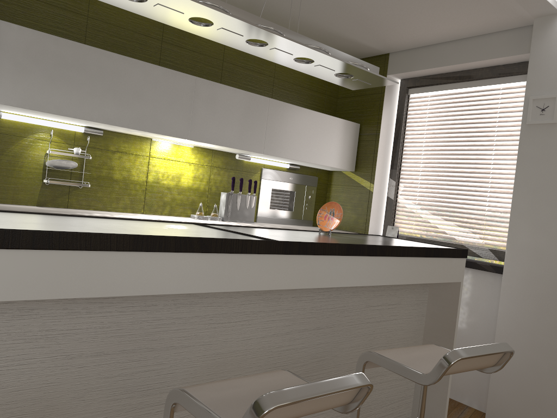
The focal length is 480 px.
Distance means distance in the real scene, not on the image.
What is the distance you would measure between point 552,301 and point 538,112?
1.19 meters

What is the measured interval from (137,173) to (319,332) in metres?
1.79

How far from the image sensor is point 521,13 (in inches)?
122

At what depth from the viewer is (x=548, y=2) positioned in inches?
115

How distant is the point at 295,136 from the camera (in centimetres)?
388

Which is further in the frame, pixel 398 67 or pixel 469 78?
pixel 398 67

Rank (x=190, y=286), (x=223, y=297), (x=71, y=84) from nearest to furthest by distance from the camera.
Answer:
(x=190, y=286), (x=223, y=297), (x=71, y=84)

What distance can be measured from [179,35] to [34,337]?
2.59m

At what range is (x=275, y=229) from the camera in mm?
2661

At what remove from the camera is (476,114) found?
3.74 meters

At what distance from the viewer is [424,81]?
4.08 m

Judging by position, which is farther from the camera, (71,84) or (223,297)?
(71,84)

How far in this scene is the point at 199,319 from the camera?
194 centimetres

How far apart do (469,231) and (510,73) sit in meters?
1.20

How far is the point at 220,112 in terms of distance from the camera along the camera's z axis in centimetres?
341

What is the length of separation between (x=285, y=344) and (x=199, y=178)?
1.83m

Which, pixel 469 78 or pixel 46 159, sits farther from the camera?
pixel 469 78

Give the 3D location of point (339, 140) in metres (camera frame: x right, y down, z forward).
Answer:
(0.53, -0.59, 4.20)

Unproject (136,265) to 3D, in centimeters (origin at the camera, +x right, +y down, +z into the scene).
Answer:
(-45, 18, 154)

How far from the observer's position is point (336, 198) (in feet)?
14.9

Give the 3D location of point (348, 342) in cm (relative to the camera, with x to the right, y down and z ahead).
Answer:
(37, 71, 255)

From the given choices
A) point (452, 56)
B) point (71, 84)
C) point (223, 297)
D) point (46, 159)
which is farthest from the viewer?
point (452, 56)

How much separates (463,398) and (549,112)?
6.69ft
